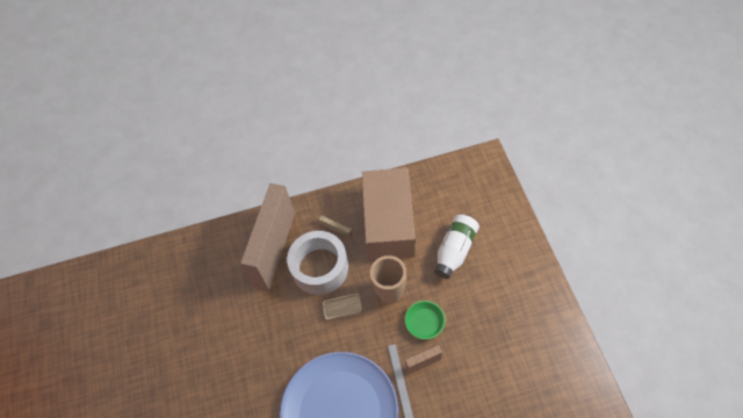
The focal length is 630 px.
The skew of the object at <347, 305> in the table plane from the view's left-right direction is 13°.
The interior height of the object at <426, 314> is 0.012 meters.
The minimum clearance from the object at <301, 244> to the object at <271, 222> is 0.027 meters.
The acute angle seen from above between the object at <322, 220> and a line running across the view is 28°.
